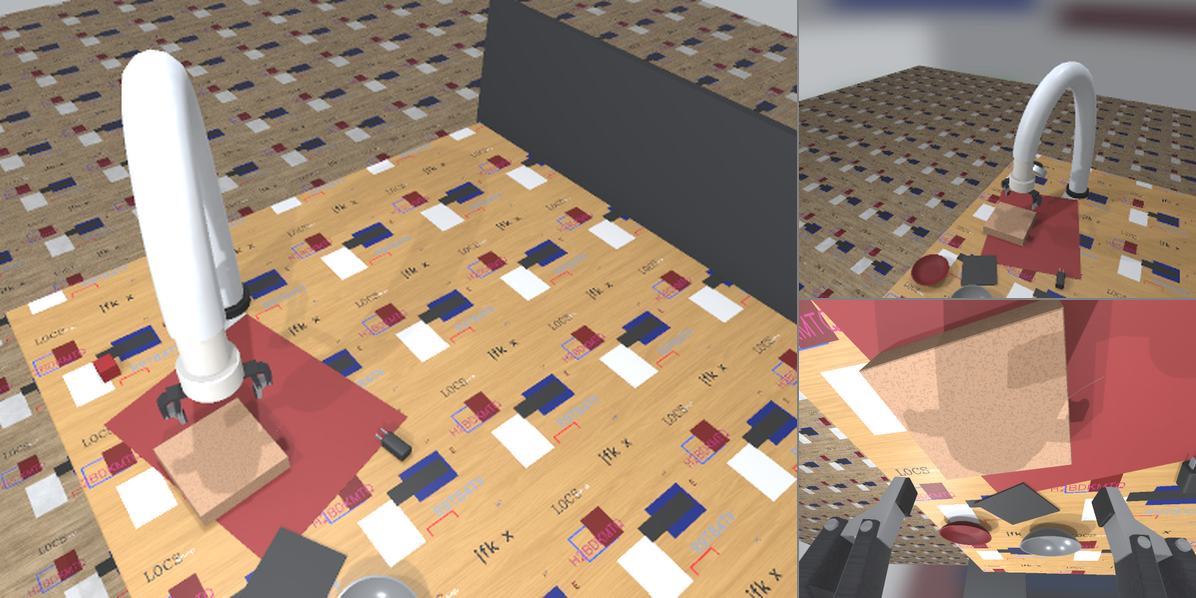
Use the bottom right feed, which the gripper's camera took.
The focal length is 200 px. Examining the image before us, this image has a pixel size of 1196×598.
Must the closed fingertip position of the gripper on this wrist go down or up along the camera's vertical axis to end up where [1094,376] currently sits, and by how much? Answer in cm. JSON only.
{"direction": "up", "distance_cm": 8.1}

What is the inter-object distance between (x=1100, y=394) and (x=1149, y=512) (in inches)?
10.32

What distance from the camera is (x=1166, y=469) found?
0.248 m

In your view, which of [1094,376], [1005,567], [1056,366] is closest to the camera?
[1056,366]

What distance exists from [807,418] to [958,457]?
1.892 metres

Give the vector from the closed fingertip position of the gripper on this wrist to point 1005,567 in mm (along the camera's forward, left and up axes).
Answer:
(536, -21, -355)

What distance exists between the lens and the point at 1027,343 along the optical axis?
123mm

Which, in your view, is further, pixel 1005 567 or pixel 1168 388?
pixel 1005 567

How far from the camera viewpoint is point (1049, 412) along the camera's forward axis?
0.518 feet

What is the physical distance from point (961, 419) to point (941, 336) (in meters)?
0.061

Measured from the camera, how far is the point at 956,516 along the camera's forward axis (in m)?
0.386

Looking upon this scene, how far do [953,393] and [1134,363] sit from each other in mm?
142

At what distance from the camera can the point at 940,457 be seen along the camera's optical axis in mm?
208

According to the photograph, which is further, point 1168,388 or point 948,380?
point 1168,388

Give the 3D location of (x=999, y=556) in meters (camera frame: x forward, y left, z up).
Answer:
(0.555, -0.004, -0.293)

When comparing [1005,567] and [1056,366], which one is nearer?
[1056,366]

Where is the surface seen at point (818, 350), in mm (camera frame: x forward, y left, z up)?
(168, 148, 81)

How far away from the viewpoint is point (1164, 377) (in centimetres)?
16.4

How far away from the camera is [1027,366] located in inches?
5.23

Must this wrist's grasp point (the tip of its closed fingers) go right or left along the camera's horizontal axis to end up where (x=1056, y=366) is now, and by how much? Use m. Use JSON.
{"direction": "right", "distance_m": 0.035}

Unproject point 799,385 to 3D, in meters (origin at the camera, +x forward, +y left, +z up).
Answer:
(0.194, 0.189, 0.061)

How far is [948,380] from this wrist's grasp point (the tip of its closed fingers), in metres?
0.088

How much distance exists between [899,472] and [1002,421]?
0.196 m

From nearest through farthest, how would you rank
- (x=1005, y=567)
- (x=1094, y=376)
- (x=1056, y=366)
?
(x=1056, y=366) → (x=1094, y=376) → (x=1005, y=567)

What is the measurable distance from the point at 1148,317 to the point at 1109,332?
0.079 ft

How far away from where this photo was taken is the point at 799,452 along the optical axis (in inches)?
70.94

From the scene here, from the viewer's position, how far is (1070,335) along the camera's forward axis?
0.481ft
